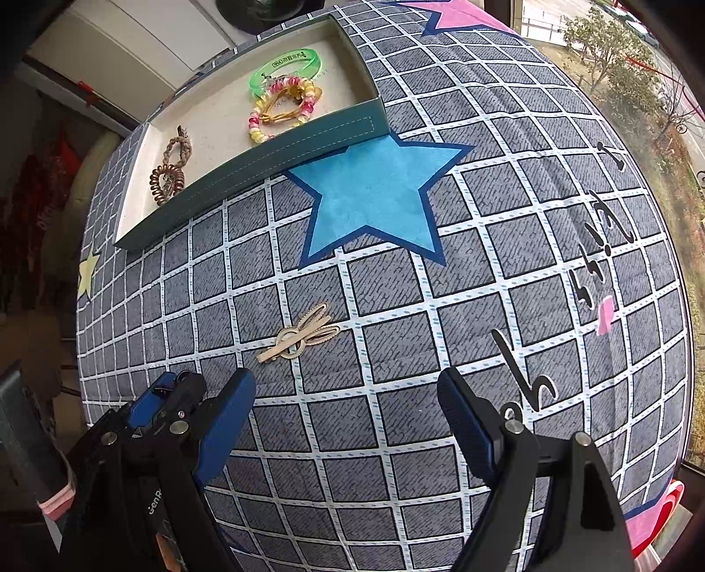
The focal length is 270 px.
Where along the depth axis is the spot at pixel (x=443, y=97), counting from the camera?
roughly 15.4 cm

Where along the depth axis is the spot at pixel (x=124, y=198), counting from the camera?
roughly 21.9 cm

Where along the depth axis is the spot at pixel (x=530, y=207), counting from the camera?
roughly 12.9 cm

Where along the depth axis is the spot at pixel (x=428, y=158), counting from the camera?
roughly 15.2 cm

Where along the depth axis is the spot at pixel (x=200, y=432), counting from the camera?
roughly 6.9 cm

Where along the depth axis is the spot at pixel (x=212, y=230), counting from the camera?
roughly 19.8 cm

